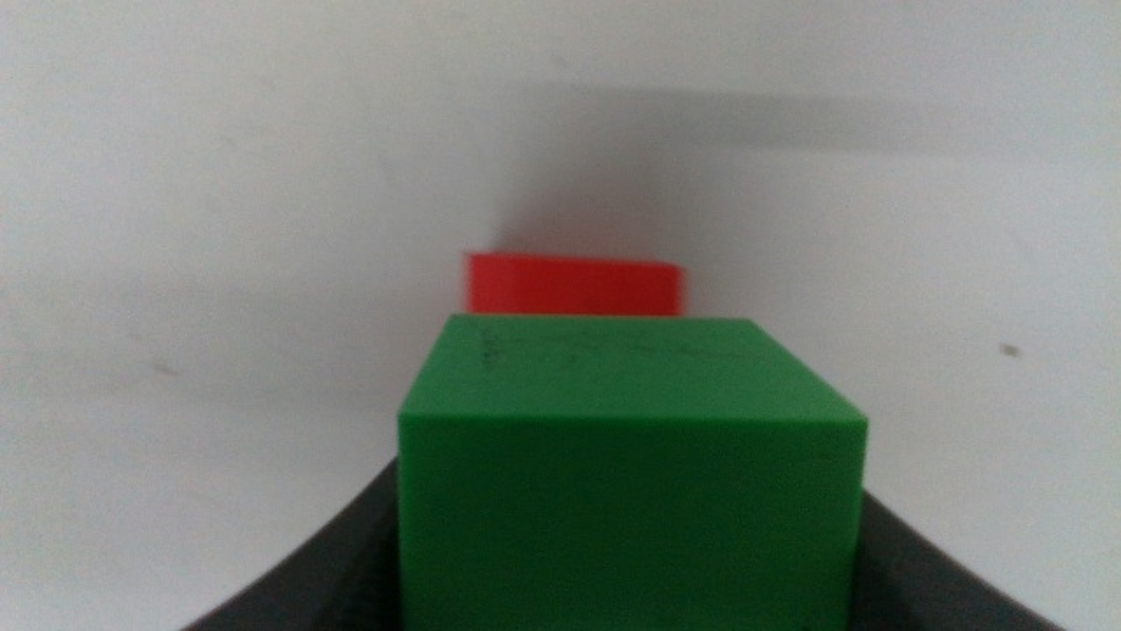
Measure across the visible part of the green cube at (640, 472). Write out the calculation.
True size ≈ 5.3 cm
Edge pixels: (398, 472), (862, 472)
Size in the image = 862 − 398 = 464 px
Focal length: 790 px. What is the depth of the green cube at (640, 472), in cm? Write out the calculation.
Depth = focal length × true size / size in the image = 790 × 5.3 / 464 = 9.0 cm
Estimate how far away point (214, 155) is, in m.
0.224
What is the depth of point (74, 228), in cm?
22.7
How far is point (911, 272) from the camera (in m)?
0.228
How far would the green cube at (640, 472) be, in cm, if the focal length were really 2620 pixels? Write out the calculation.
Depth = focal length × true size / size in the image = 2620 × 5.3 / 464 = 29.9 cm
